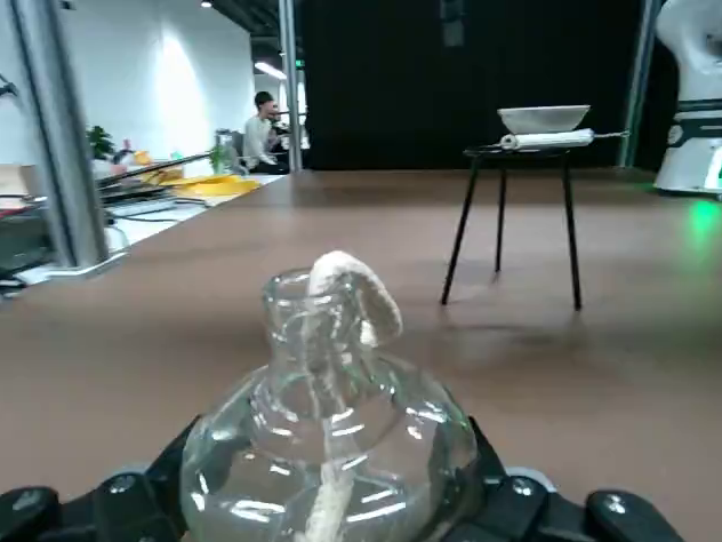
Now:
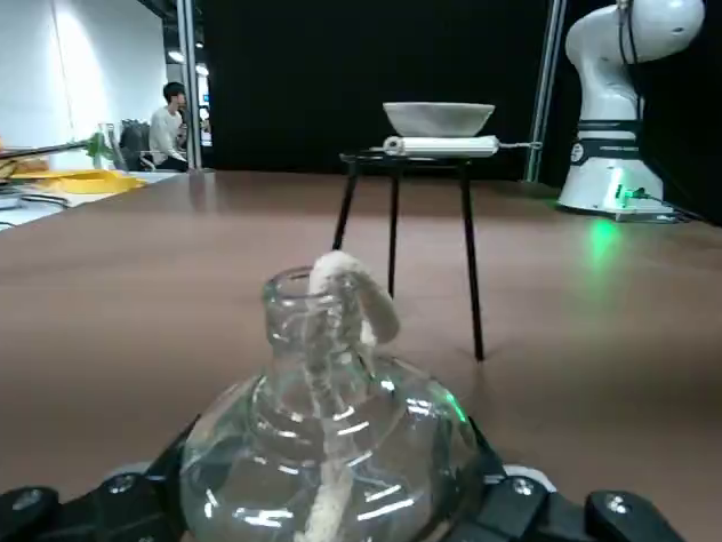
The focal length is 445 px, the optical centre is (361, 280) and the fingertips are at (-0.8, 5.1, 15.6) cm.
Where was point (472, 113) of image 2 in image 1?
[571, 112]
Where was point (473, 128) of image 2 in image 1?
[572, 124]
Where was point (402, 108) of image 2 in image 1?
[514, 112]
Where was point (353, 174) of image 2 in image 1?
[474, 167]
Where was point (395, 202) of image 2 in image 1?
[503, 192]
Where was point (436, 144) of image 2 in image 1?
[543, 138]
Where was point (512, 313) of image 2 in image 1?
[608, 291]
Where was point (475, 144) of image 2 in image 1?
[574, 136]
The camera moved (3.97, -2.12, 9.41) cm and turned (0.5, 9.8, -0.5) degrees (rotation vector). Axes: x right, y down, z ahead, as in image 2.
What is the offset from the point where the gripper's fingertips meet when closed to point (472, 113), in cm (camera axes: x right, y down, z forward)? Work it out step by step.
In image 1: (571, 112)
Lens distortion: small, but there's too little parallax to triangulate reliably
Depth by eye ≈ 24.8 cm
Right of the camera = (x - centre x) × depth / focal length = (472 - 361) × 24.8 / 445 = 6.2 cm
Down from the camera = (y - centre y) × depth / focal length = (113 - 280) × 24.8 / 445 = -9.3 cm
Offset = (right, down, depth) - fingertips = (6.2, -9.3, 24.8) - (-0.8, 5.1, 15.6) = (7.0, -14.4, 9.2) cm
Between the fingers? no
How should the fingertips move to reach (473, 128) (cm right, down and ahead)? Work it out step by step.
In image 1: (572, 124)
Lens distortion: small, but there's too little parallax to triangulate reliably
Depth by eye ≈ 25.6 cm
Right of the camera = (x - centre x) × depth / focal length = (473 - 361) × 25.6 / 445 = 6.4 cm
Down from the camera = (y - centre y) × depth / focal length = (128 - 280) × 25.6 / 445 = -8.7 cm
Offset = (right, down, depth) - fingertips = (6.4, -8.7, 25.6) - (-0.8, 5.1, 15.6) = (7.2, -13.8, 10.0) cm
Between the fingers? no
